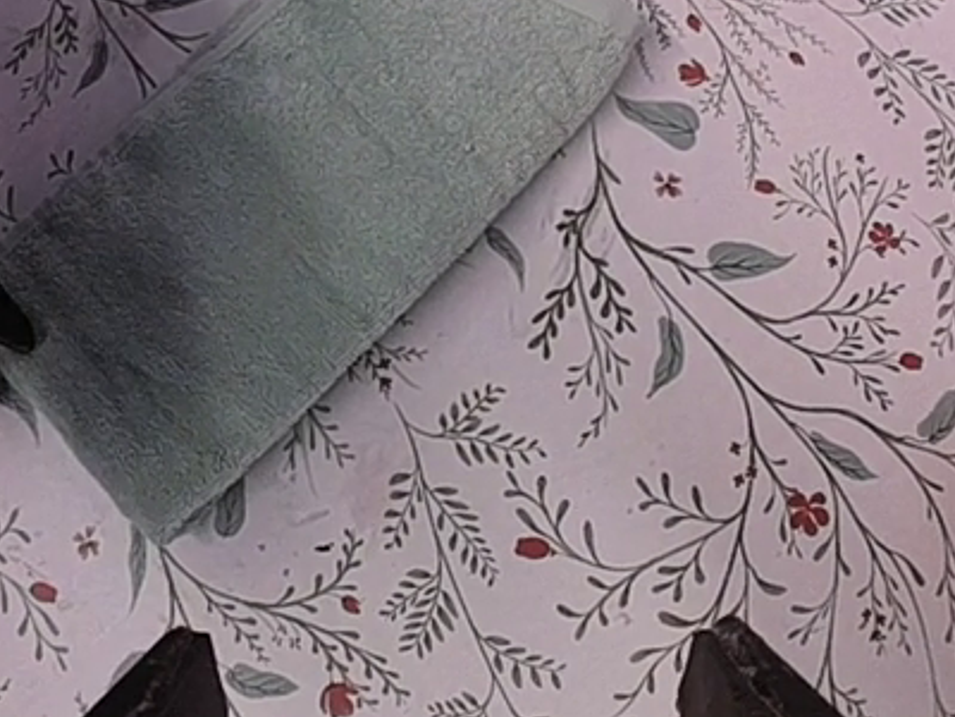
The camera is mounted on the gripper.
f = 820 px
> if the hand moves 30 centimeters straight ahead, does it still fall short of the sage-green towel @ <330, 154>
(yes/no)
No
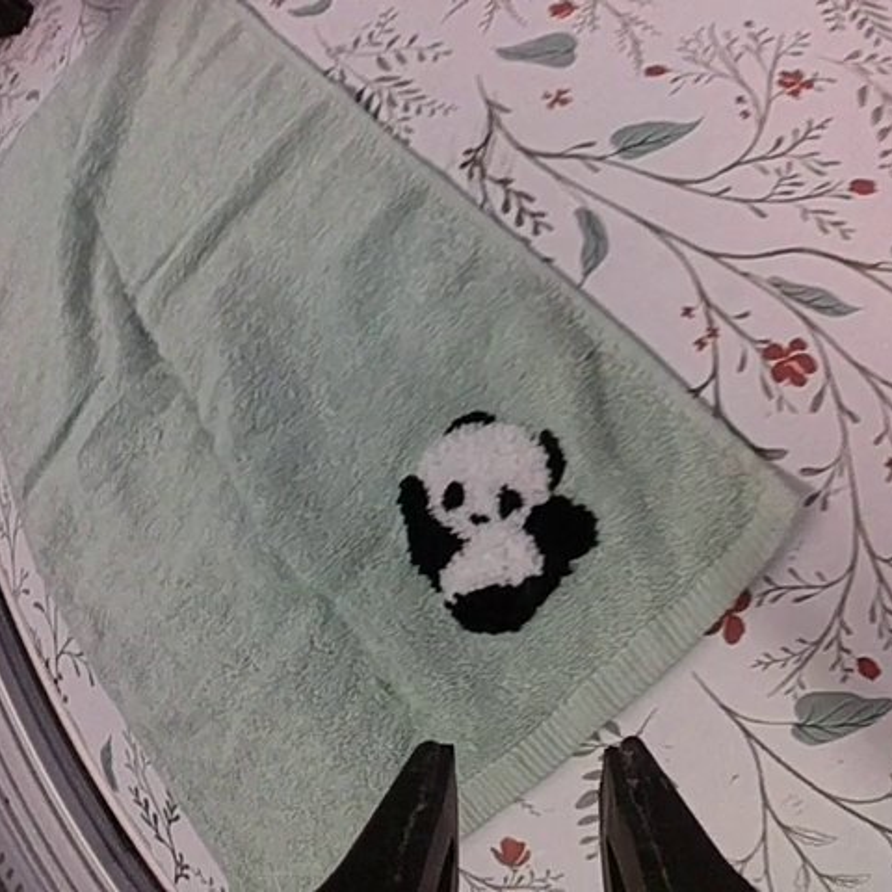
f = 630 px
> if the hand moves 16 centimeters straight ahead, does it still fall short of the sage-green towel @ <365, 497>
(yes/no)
No
